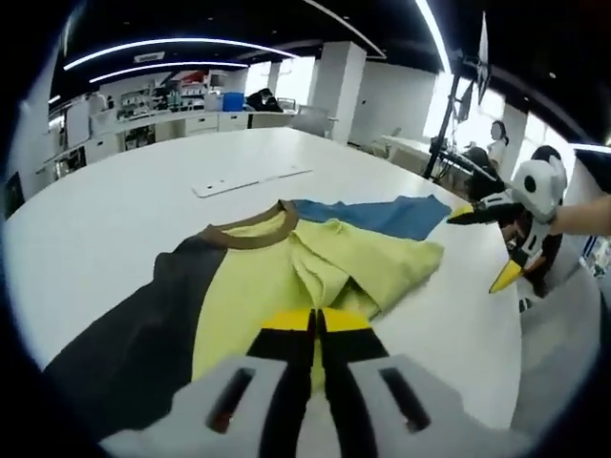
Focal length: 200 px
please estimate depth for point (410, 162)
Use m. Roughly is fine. 2.09 metres
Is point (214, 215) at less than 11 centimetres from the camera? no
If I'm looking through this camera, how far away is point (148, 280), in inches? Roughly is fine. 6 inches
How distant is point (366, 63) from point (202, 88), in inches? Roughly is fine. 185 inches
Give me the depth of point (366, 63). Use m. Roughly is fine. 3.85 metres
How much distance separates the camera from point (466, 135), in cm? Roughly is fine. 314 centimetres
